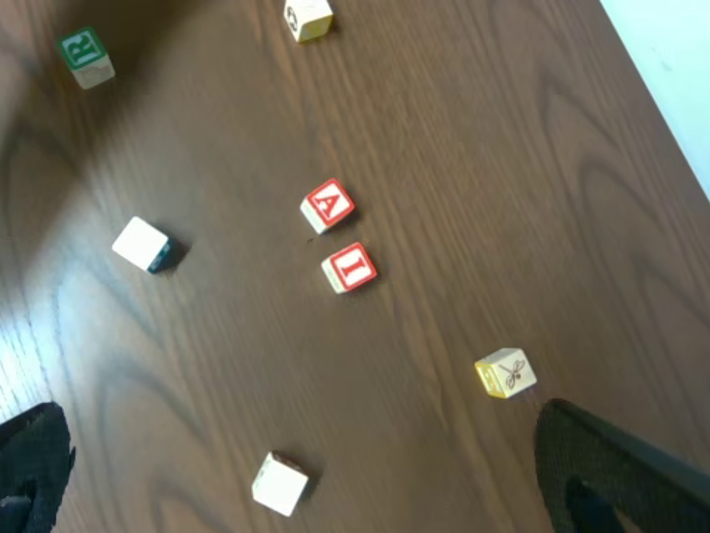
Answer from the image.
Query: The cube seen at (280, 481) needs to end up where the block seen at (503, 369) is; how far left/right, up/down and forward/back should it go by the camera's axes?
1. 0.18 metres right, then 0.07 metres up, then 0.04 metres forward
2. 0.18 metres left, then 0.07 metres down, then 0.04 metres forward
3. 0.18 metres right, then 0.07 metres down, then 0.04 metres forward
4. 0.18 metres left, then 0.07 metres up, then 0.04 metres forward
Result: 1
Query: Would a finger opening of 0.029 metres be too small for the block seen at (503, 369)?
1. Yes
2. No
Result: 1
